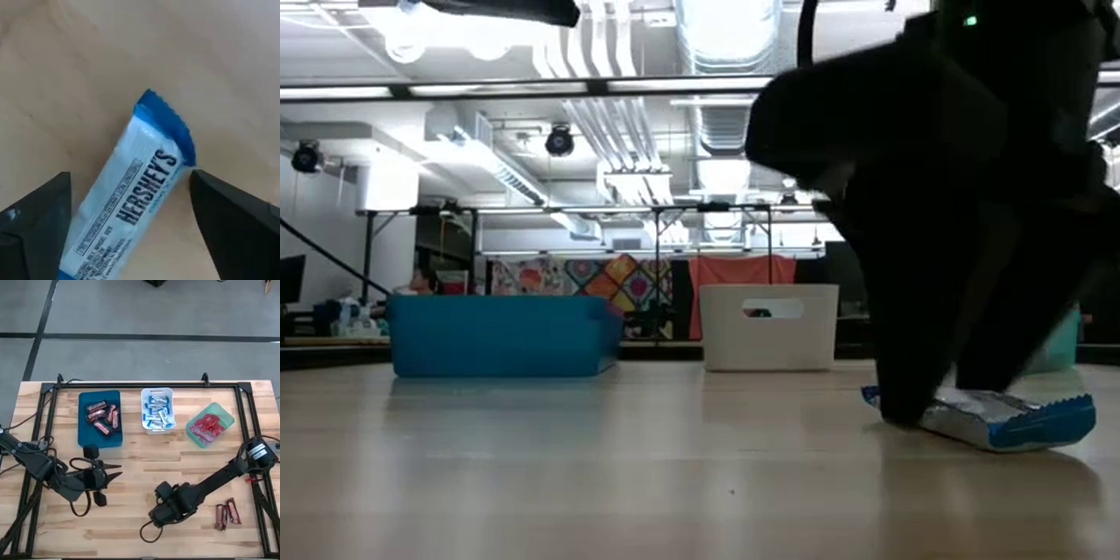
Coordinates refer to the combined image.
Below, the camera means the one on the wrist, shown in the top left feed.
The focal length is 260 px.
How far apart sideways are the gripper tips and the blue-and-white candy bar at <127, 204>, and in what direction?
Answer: About 0.005 metres to the left, I think.
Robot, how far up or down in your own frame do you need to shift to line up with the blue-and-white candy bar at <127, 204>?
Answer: Jog 0.002 metres down.
